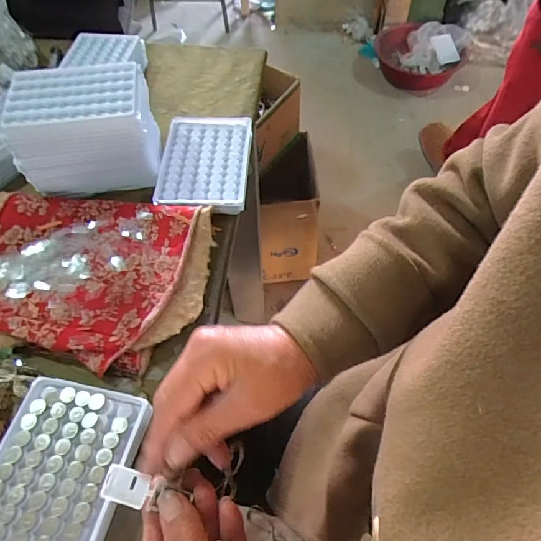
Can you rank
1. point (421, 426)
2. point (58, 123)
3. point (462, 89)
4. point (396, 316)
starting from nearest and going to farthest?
point (421, 426) < point (396, 316) < point (58, 123) < point (462, 89)

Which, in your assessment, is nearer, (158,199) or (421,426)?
(421,426)

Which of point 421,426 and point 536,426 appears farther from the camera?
point 421,426

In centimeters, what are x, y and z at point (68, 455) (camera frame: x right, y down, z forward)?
(-14.3, 13.1, 30.7)

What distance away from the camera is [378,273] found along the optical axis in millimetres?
296

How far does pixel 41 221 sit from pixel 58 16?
2.190 feet

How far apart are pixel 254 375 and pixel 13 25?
0.56m

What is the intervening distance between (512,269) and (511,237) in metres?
0.01

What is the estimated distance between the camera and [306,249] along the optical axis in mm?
1125

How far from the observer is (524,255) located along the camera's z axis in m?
0.18

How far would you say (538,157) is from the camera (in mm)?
257

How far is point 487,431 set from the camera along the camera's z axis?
180 millimetres

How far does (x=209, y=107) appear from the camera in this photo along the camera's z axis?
21.95 inches

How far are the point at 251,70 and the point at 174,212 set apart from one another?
0.29 m

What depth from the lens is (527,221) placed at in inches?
7.33

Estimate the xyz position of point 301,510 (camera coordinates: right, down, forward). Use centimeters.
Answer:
(2.8, 21.7, 39.2)

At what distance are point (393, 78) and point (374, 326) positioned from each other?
171.9cm

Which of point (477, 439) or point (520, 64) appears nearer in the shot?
point (477, 439)

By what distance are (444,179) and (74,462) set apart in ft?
1.14

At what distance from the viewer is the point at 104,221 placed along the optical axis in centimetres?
43.6

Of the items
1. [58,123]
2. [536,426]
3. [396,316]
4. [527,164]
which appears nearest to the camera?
[536,426]

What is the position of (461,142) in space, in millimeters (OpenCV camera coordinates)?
(542, -362, 1229)

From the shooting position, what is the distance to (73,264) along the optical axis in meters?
0.41
